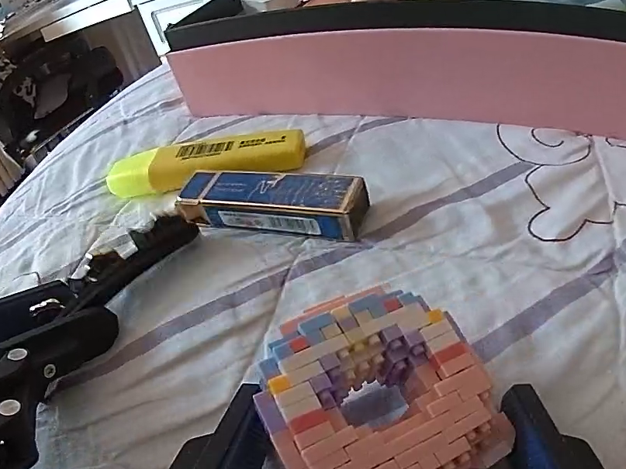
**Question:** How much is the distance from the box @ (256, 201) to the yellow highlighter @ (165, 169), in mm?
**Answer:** It's about 65 mm.

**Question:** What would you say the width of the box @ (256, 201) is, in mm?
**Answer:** I'd estimate 22 mm.

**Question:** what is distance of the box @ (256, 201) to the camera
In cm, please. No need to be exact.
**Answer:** Depth: 17 cm.

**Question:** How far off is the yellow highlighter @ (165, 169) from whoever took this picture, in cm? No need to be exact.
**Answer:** Maybe 20 cm.

